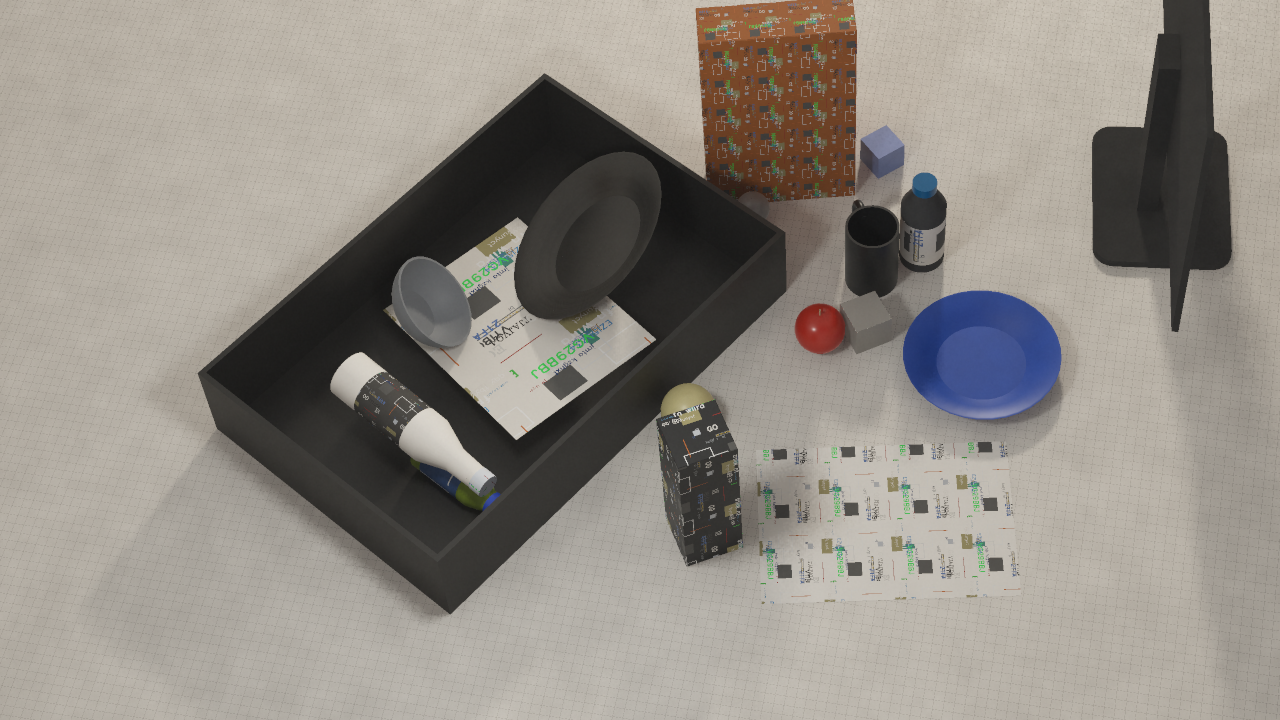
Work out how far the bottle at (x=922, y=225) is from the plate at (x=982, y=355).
0.17m
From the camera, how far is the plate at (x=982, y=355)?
3.19m
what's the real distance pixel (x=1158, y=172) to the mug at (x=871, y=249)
0.38m
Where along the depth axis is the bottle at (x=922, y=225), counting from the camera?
3.19m
